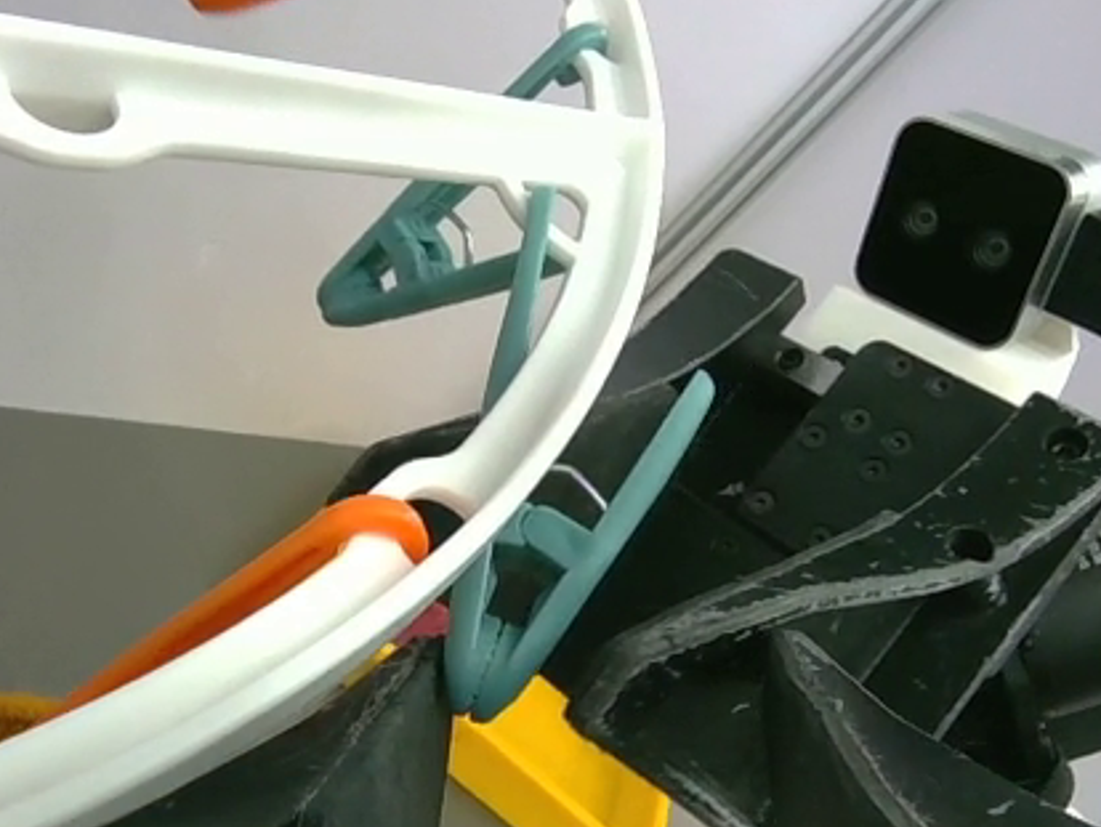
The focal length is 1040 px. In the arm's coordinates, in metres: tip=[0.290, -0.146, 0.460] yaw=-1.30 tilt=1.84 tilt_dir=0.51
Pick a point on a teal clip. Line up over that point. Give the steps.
Teal clip: pixel (495, 655)
Going straight down, the gripper lands at: (602, 656)
Offset right in the picture ≈ -0.014 m
Offset up in the picture ≈ -0.004 m
Picture right, in the arm's axes = (cos(yaw), sin(yaw)) = (cos(-1.30), sin(-1.30)) = (0.267, -0.964)
Picture up, in the arm's axes = (-sin(yaw), cos(yaw)) = (0.964, 0.267)
Move = offset right × picture right + offset up × picture up = -0.014 × (0.267, -0.964) + (-0.004) × (0.964, 0.267) = (-0.008, 0.012) m
Goal = tip + move = (0.290, -0.146) + (-0.008, 0.012) = (0.282, -0.134) m
Length of the move = √((-0.008)² + 0.012²) = 0.014 m
Already lined up (within 0.02 m)? 0.014 < 0.02, so yes
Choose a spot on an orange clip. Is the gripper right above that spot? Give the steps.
Orange clip: pixel (307, 549)
Going straight down, the gripper lands at: (602, 656)
Offset right in the picture ≈ -0.045 m
Offset up in the picture ≈ -0.024 m, after correcting for the viewing angle (in raw pixels, the point is above the landing spot)
Picture right, in the arm's axes = (cos(yaw), sin(yaw)) = (cos(-1.30), sin(-1.30)) = (0.267, -0.964)
Picture up, in the arm's axes = (-sin(yaw), cos(yaw)) = (0.964, 0.267)
Move = offset right × picture right + offset up × picture up = -0.045 × (0.267, -0.964) + (-0.024) × (0.964, 0.267) = (-0.035, 0.037) m
Goal = tip + move = (0.290, -0.146) + (-0.035, 0.037) = (0.255, -0.109) m
Length of the move = √((-0.035)² + 0.037²) = 0.051 m
Lined up (within 0.02 m)? 0.051 ≥ 0.02, so no
